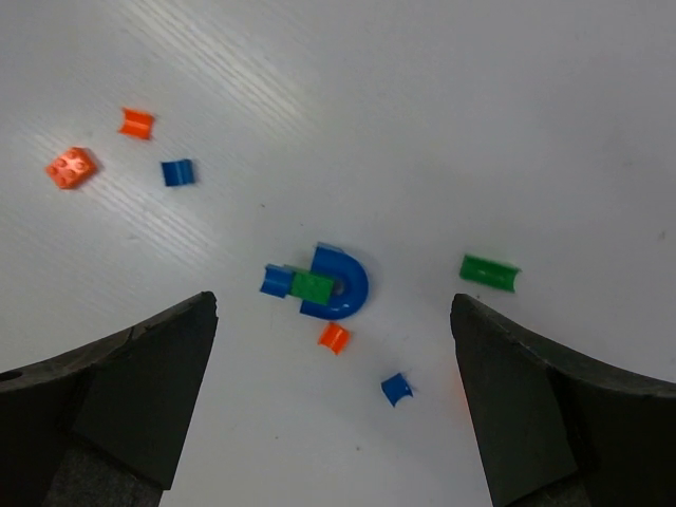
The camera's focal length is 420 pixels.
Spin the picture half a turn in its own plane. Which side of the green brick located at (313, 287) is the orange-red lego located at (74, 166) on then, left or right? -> right
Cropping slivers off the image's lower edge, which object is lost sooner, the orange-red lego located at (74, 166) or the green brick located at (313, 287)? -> the green brick
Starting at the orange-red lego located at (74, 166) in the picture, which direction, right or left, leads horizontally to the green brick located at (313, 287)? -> right
